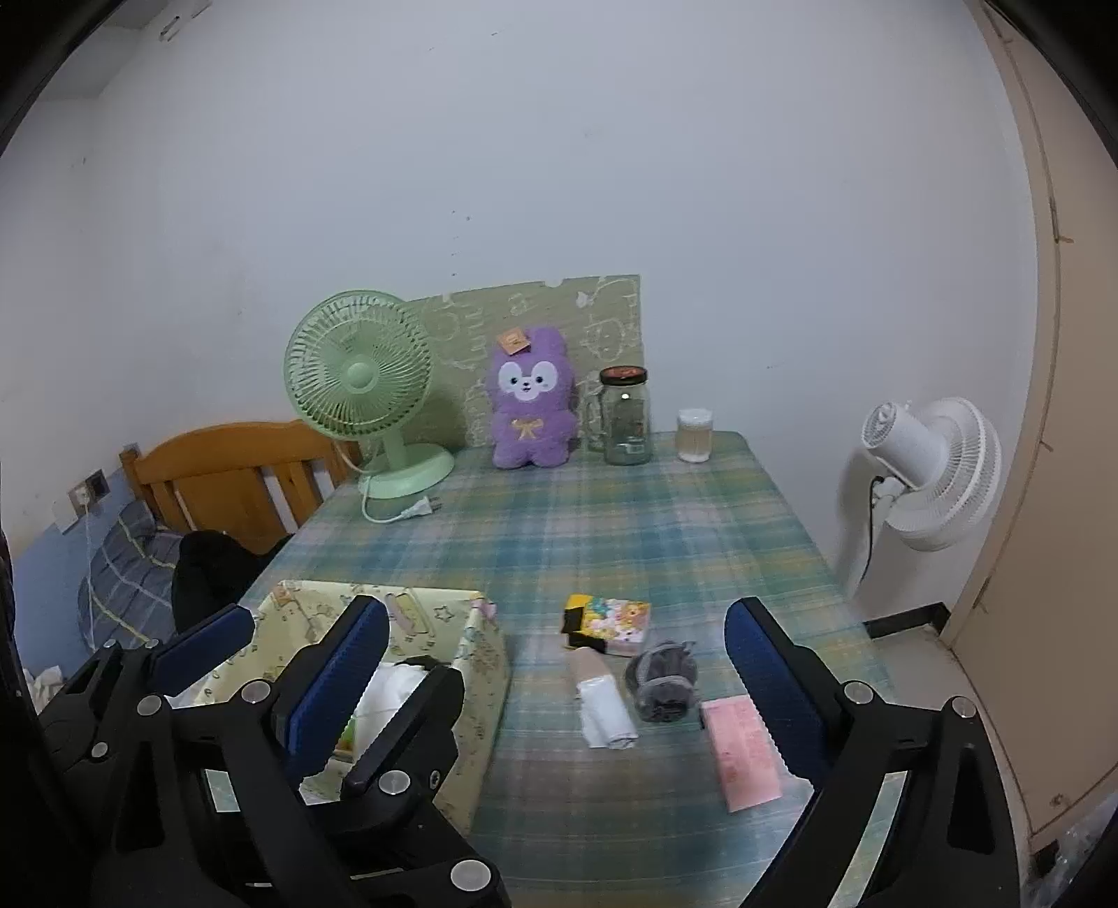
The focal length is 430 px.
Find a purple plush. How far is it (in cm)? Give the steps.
Position in the image: (530, 383)
Opposite edges: (526, 329), (536, 464)
Size in the image = sqrt((536 - 526)^2 + (464 - 329)^2) = 135 px
Actual size: about 22.6 cm
Distance = focal length * actual size / size in the image = 430 * 22.6 / 135 = 72.0 cm
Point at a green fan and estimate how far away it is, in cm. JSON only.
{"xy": [358, 354], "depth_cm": 52.6}
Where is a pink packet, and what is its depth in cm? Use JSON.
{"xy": [739, 735], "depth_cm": 25.5}
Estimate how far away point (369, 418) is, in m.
0.574
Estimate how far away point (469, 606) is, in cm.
30.4
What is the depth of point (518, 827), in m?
0.223
